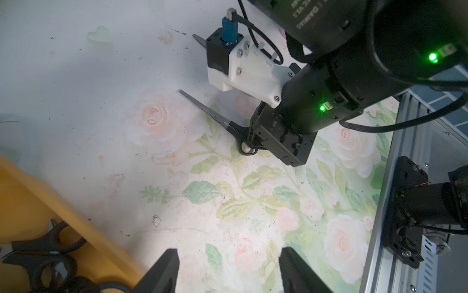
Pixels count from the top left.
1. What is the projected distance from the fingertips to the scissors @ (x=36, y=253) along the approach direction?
1.6 inches.
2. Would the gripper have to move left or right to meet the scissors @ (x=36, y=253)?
Left.
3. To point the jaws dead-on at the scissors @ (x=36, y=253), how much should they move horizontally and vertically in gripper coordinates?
Left 7.5 inches and down 2.6 inches.
